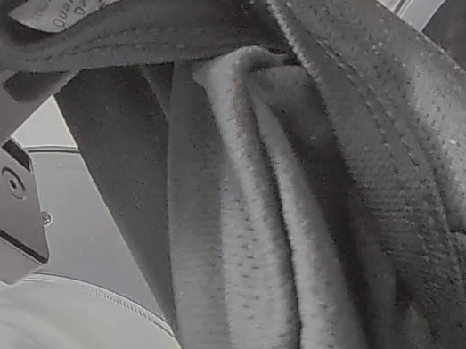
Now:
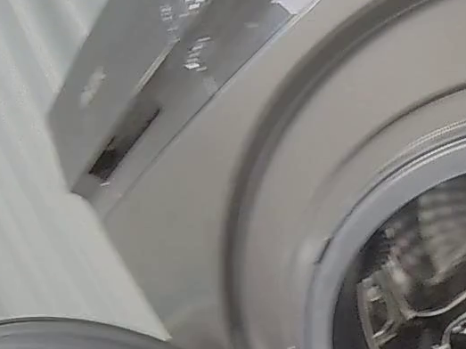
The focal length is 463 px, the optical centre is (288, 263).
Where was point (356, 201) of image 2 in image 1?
out of view
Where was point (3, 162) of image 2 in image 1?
hidden
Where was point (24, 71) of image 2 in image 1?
out of view
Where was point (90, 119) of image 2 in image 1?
out of view
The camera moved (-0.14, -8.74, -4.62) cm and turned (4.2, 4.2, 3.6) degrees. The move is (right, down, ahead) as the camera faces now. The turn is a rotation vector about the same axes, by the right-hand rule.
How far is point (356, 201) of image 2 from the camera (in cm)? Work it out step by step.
Same point in image 1: out of view, so can't triangulate
Depth ~ 25.3 cm
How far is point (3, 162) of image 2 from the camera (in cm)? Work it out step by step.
Same point in image 1: hidden, so can't triangulate
Depth ~ 154.2 cm
